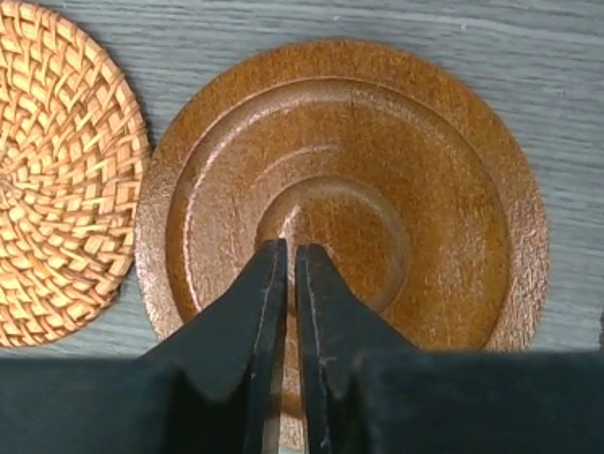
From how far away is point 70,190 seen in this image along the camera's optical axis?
187 mm

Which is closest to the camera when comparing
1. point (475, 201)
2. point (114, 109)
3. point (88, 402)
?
point (88, 402)

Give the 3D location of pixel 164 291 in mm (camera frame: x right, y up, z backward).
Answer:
(-38, -18, -179)

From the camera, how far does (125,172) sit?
182mm

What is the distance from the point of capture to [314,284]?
0.374ft

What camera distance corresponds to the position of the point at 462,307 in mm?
162

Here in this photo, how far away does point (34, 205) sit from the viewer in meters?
0.19

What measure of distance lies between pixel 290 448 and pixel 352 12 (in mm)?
121

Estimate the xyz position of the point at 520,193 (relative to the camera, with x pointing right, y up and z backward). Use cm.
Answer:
(5.3, 0.8, -15.3)

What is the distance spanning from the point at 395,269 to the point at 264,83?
5.9 cm

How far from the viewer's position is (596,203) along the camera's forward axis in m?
0.16

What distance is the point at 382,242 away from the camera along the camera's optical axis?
0.545ft

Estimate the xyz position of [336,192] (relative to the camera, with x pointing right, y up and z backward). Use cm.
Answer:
(0.9, 0.9, -16.6)

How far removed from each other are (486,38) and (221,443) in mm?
137

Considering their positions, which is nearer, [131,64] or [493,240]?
[493,240]

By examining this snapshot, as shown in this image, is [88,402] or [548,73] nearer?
[88,402]

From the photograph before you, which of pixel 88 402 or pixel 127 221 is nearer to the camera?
pixel 88 402

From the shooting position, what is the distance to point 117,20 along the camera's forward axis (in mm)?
183

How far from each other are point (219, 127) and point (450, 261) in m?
0.07

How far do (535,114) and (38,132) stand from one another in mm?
141

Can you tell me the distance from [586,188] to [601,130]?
0.01 metres

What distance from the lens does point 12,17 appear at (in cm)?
18.5

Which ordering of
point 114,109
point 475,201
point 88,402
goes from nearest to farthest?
point 88,402, point 475,201, point 114,109
